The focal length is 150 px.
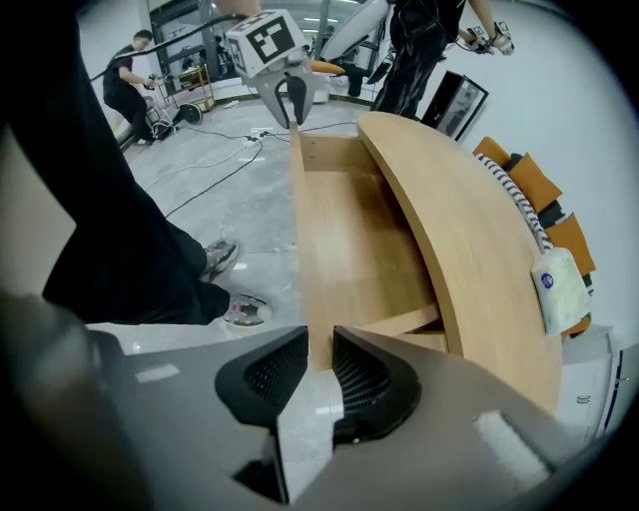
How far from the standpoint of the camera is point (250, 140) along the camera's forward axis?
35.27 inches

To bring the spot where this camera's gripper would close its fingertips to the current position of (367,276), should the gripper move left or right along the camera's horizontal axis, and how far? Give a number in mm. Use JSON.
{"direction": "right", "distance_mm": 66}

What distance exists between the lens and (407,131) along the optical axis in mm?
248

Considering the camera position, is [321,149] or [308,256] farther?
[321,149]

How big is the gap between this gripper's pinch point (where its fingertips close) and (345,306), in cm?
7.2

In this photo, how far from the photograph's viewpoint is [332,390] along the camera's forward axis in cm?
39.0

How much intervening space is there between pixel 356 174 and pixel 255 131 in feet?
4.169

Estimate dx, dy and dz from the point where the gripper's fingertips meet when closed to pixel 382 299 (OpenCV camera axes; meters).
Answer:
(0.082, 0.004, 0.067)

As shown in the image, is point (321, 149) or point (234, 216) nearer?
point (321, 149)

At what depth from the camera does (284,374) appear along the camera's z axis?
7.6cm

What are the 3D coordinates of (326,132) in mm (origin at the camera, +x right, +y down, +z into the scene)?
(44, -1048, 1095)

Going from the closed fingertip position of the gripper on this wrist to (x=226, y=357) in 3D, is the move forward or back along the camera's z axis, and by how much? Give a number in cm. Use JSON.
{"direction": "back", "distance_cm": 5.2}

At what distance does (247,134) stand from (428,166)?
1383 millimetres

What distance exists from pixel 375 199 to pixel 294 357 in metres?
0.260

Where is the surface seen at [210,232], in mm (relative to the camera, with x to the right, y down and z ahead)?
(-504, -97, 586)

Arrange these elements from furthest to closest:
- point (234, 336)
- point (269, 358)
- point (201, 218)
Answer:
point (201, 218), point (234, 336), point (269, 358)

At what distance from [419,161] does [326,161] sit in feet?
0.549

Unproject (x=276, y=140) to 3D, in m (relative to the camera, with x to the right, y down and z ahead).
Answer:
(-0.338, -0.837, 0.934)

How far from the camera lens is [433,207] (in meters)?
0.138

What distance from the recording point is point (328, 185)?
258 millimetres

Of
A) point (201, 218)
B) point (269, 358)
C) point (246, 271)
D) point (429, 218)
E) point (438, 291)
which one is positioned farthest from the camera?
point (201, 218)

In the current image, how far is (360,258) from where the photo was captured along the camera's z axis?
0.198 m

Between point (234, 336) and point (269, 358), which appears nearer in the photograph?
point (269, 358)

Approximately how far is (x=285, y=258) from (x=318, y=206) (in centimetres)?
37.2

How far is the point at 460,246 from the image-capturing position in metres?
0.120

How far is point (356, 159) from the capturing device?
0.272 meters

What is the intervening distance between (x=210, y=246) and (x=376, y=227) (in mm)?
569
